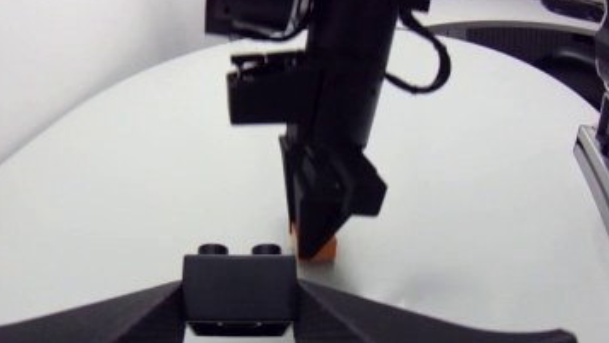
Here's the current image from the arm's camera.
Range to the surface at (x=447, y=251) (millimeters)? Approximately 308 millimeters.
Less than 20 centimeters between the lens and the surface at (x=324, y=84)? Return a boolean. False
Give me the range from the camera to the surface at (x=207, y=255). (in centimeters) Approximately 10.6 centimeters.
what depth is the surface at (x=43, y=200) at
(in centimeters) Approximately 42.5 centimeters.
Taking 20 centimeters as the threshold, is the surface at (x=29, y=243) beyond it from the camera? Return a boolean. True
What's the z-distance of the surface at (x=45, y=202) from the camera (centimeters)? Approximately 41.9 centimeters.
